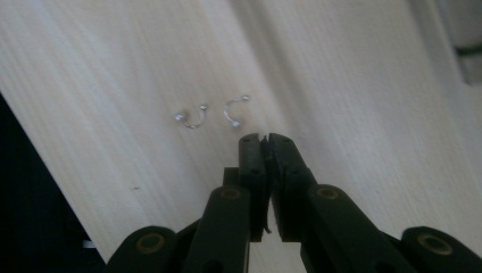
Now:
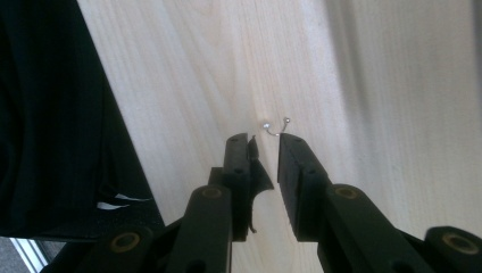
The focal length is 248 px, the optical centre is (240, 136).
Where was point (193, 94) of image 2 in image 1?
[97, 98]
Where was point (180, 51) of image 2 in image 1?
[72, 53]
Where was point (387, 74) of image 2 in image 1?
[305, 35]
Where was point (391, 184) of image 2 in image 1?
[347, 164]
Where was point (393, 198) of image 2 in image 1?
[355, 180]
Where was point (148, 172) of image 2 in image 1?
[67, 193]
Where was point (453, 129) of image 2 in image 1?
[401, 84]
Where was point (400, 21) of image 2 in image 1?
out of view
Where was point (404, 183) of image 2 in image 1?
[362, 160]
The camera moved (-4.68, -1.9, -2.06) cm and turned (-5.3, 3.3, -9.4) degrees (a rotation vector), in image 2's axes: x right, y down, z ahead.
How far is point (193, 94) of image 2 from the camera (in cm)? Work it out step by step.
In image 1: (97, 98)
Lens distortion: small
With the camera's turn undone = (97, 98) rotated by (5.3, -3.3, 9.4) degrees = (84, 47)
Disparity in x = 84 - 193 = -109 px
Pixels from centre = 84 - 240 = -156 px
Depth = (focal length * move right - pixels from centre * move ahead) / disparity = (248 * (-4.68) - (-156) * (-2.06)) / (-109) = (-1160.64 - 321.36) / (-109) = -1482 / (-109) = 13.6 cm
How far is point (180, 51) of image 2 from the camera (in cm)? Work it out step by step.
In image 1: (72, 53)
Lens distortion: small
With the camera's turn undone = (72, 53) rotated by (5.3, -3.3, 9.4) degrees = (62, -8)
Disparity in x = 62 - 180 = -118 px
Pixels from centre = 62 - 240 = -178 px
Depth = (focal length * move right - pixels from centre * move ahead) / disparity = (248 * (-4.68) - (-178) * (-2.06)) / (-118) = (-1160.64 - 366.68) / (-118) = -1527.32 / (-118) = 12.9 cm
